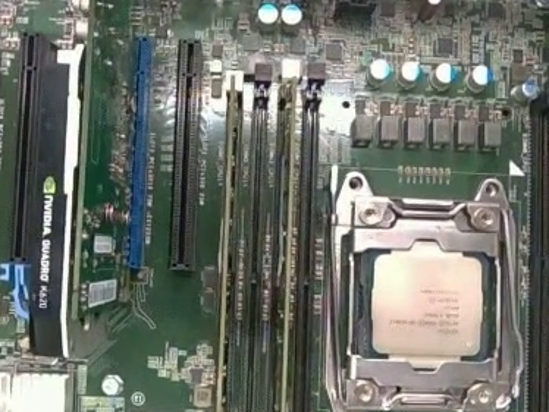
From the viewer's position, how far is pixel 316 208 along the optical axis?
234mm

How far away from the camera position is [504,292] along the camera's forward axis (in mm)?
232

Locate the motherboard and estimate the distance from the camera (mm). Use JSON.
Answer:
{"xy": [157, 380], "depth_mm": 225}

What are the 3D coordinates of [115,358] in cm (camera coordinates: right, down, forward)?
(-6.3, 6.0, 22.5)

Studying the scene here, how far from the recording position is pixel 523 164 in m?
0.240

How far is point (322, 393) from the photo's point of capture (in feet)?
0.745

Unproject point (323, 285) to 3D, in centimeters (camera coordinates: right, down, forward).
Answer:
(1.9, 3.2, 23.1)

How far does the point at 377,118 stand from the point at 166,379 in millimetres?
134

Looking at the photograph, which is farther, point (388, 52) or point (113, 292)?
point (388, 52)

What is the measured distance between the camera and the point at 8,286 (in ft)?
0.743

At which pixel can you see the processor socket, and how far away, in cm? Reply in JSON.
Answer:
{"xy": [427, 302], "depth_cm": 22.5}

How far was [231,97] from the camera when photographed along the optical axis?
0.215m

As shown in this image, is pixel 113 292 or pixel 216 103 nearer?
pixel 113 292

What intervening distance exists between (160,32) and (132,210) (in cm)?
7.4

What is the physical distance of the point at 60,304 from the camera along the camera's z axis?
0.519 feet

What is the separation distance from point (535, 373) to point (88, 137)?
7.47 inches

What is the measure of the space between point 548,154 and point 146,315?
0.174 metres

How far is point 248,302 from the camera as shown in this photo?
0.745ft

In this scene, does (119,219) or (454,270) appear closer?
(119,219)
